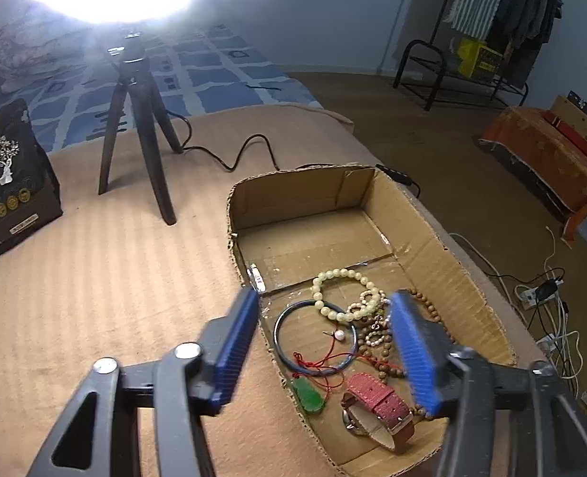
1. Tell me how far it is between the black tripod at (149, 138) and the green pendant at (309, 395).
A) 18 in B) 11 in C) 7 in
B) 11 in
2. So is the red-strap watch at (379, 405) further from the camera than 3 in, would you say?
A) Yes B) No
A) Yes
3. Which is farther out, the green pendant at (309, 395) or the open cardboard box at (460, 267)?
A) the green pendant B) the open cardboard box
B) the open cardboard box
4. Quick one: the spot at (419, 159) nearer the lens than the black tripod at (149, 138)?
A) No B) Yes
A) No
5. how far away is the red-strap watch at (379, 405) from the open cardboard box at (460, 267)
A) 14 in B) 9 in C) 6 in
C) 6 in
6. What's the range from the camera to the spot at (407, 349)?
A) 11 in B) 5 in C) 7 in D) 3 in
D) 3 in
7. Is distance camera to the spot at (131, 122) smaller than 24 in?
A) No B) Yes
B) Yes
